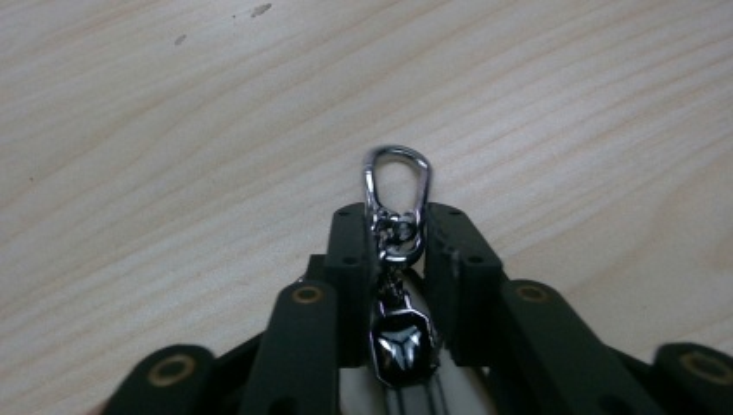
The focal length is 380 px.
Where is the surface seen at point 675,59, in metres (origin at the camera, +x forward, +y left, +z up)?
(0.134, -0.111, 0.053)

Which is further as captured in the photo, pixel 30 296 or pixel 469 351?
pixel 30 296

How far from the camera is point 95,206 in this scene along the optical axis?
5.18 inches

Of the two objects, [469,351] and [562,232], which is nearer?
[469,351]

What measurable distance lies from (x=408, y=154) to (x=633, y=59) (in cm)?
9.0

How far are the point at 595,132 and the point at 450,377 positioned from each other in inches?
3.83

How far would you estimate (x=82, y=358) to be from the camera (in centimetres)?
11.9

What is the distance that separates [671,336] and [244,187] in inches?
5.64

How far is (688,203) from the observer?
12.1cm

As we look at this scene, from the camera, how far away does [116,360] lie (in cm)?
11.9

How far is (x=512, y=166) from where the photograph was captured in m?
0.13

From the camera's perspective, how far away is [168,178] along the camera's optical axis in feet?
0.44

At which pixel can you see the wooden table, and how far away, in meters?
(173, 130), 0.137 meters

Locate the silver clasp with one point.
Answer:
[398, 177]

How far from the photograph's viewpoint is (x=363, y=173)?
0.13 m

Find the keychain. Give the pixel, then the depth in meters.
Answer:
[396,260], 0.097 meters

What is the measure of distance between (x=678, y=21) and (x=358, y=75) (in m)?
0.12

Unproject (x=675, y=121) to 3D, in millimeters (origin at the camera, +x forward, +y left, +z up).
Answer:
(128, -106, 30)

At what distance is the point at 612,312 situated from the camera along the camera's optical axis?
0.12 meters

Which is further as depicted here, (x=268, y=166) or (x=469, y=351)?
(x=268, y=166)
